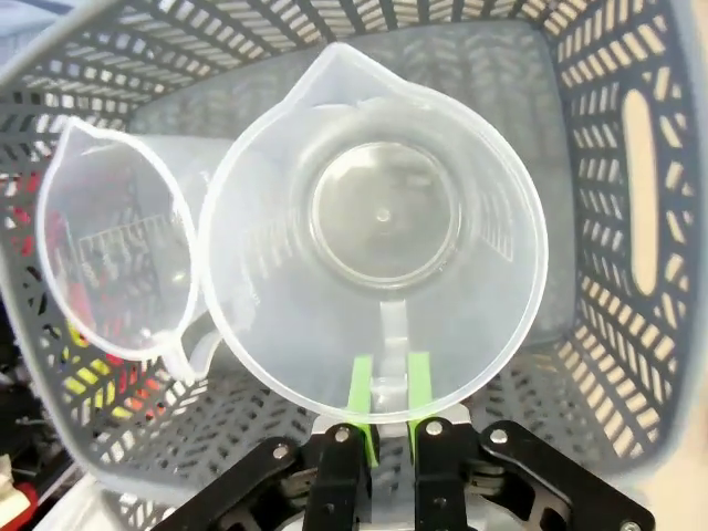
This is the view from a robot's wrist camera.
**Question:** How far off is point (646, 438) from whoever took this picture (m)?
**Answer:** It's 0.127 m away.

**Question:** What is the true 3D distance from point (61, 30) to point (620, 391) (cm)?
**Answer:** roughly 29.9 cm

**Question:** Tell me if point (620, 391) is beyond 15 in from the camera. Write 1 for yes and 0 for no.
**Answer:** 0

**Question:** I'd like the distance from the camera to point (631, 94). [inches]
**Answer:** 4.8 in.

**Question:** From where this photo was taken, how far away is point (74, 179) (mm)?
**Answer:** About 141 mm.

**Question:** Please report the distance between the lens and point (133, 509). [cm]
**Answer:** 20.8 cm.

